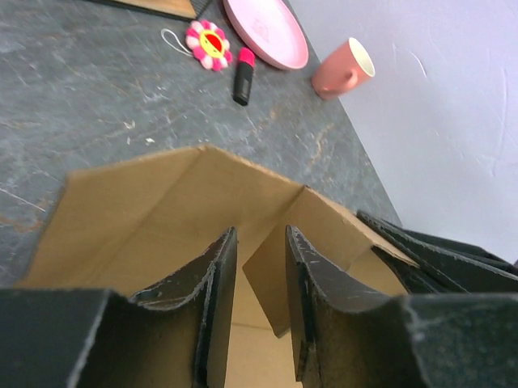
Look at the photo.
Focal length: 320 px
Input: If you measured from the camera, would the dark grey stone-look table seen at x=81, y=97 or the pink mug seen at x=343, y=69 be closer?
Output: The dark grey stone-look table.
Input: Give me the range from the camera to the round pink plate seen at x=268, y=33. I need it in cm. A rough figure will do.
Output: The camera is 58 centimetres from the round pink plate seen at x=268, y=33.
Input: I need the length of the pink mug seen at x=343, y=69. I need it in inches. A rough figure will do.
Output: 5 inches.
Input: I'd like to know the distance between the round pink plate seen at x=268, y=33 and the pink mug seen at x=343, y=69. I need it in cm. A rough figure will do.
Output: Roughly 15 centimetres.
